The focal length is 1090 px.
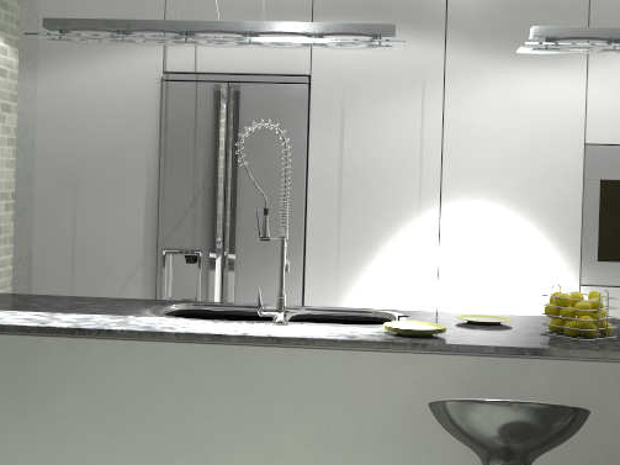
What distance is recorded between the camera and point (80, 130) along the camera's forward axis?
5618mm

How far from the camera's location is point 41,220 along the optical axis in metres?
5.66

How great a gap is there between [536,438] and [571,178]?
264 cm

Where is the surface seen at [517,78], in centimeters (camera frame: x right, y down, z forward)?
(103, -77, 543)

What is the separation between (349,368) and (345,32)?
4.35 ft

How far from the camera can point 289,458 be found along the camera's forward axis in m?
3.68

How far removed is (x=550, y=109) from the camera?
17.8 ft

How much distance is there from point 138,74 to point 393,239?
156 cm

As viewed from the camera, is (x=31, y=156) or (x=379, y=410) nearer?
(x=379, y=410)

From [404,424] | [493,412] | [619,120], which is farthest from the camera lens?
[619,120]

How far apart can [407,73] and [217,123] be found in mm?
989

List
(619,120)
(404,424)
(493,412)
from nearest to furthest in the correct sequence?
(493,412) < (404,424) < (619,120)

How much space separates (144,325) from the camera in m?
3.83

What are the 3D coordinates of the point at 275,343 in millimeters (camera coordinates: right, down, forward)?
(-116, 369, 3668)

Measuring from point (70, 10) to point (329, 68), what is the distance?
54.2 inches

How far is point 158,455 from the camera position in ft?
12.2

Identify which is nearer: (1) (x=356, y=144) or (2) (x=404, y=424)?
(2) (x=404, y=424)

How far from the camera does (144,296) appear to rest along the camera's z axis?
18.5 feet

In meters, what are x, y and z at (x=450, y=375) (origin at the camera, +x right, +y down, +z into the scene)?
(0.46, 0.47, 3.63)

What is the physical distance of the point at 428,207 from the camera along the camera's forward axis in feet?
18.0

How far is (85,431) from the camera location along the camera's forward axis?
3.73 m

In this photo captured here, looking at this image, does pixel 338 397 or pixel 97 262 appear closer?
pixel 338 397

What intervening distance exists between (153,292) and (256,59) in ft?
4.29
